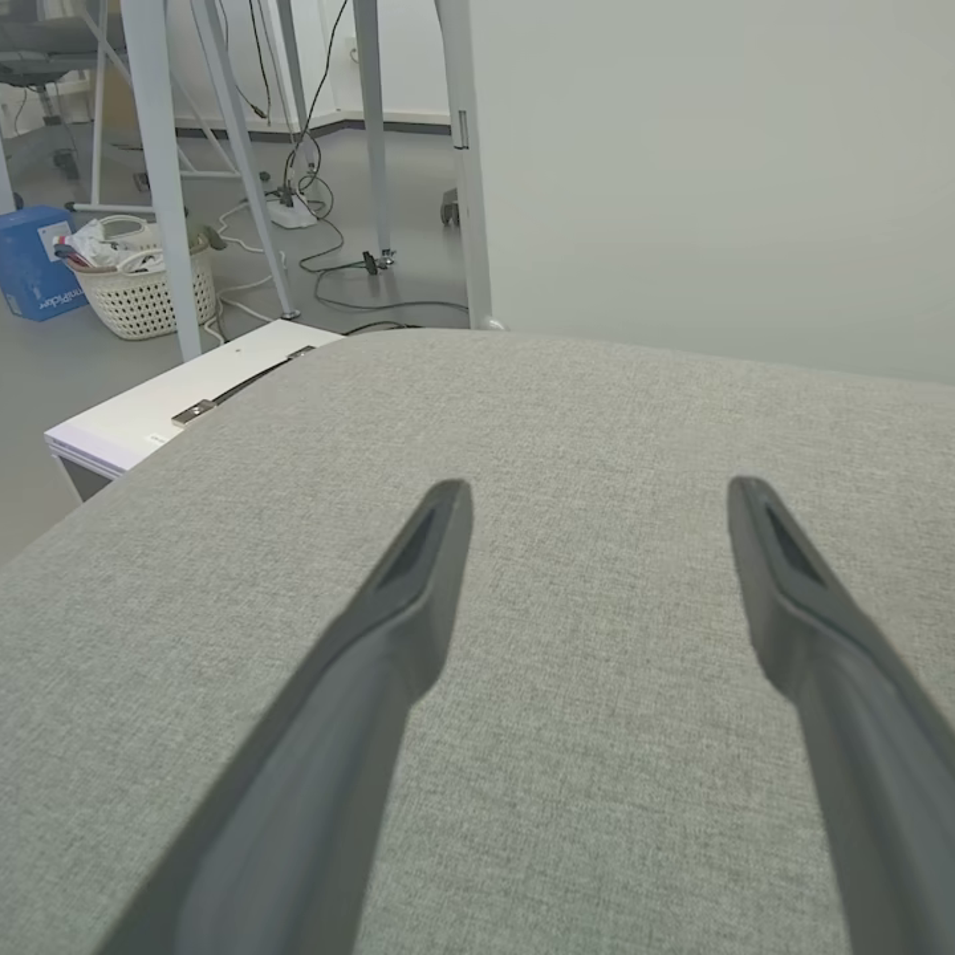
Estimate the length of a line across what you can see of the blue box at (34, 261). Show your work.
Real size: about 21.2 cm
Endpoints: (18, 209), (52, 317)
Apparent size = sqrt((52 - 18)^2 + (317 - 209)^2) = 113 px
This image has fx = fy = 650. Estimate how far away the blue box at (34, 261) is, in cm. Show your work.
Depth = focal length * real size / apparent size = 650 * 21.2 / 113 = 121.9 cm
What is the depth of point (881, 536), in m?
0.26
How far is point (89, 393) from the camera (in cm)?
108.0
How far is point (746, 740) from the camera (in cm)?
19.3
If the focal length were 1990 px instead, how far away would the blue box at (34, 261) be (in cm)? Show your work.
Depth = focal length * real size / apparent size = 1990 * 21.2 / 113 = 373.3 cm
